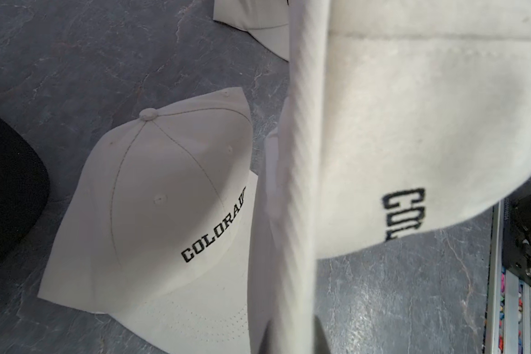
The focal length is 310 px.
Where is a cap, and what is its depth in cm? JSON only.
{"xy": [148, 258], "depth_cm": 23.2}
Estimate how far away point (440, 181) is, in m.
0.087
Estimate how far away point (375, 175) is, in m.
0.080
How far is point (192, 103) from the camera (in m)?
0.273
